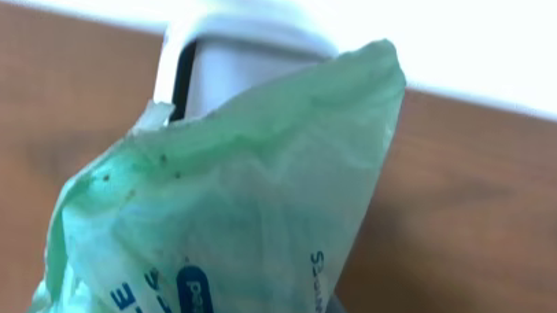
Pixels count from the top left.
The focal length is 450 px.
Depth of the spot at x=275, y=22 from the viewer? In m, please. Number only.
0.185

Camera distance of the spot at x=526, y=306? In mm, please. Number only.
276

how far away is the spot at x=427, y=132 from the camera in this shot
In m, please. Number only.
0.306

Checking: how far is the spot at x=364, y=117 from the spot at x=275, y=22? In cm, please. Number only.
11.1

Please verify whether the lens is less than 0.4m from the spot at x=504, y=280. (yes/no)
Yes.

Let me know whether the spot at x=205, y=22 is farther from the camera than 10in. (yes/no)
No.

